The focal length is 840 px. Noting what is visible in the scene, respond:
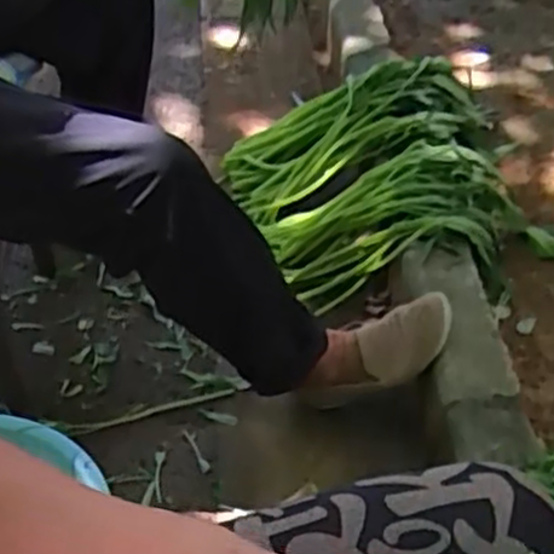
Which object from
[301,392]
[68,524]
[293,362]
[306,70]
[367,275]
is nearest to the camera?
[68,524]

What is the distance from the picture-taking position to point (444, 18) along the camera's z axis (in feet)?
5.586

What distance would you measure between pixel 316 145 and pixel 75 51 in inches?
15.24

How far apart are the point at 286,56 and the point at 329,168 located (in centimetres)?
45.4

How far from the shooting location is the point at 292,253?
1225 millimetres

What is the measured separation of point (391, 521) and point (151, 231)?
0.392m

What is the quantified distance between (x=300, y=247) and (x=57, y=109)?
518mm

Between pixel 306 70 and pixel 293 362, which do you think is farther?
pixel 306 70

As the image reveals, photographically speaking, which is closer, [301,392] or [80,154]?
[80,154]

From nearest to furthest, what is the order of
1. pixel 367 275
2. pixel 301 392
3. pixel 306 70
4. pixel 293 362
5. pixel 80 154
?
pixel 80 154
pixel 293 362
pixel 301 392
pixel 367 275
pixel 306 70

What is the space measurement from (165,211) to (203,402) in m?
0.370

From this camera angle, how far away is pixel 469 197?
1.152 m

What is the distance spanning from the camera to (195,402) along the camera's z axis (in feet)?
3.530

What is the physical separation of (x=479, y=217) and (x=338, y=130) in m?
0.268

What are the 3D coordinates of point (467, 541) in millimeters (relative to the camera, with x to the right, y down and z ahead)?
(110, 154, 488)

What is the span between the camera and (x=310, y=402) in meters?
1.055

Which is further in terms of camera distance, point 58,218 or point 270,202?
point 270,202

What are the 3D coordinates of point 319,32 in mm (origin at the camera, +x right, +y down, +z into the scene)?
(89, -525, 1867)

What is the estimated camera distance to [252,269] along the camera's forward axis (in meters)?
0.842

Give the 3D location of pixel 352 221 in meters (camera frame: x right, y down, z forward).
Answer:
(0.103, -0.075, 1.182)

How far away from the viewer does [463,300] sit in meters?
1.058

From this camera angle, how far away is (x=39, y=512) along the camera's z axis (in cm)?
32.8

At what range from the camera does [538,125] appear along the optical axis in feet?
4.765
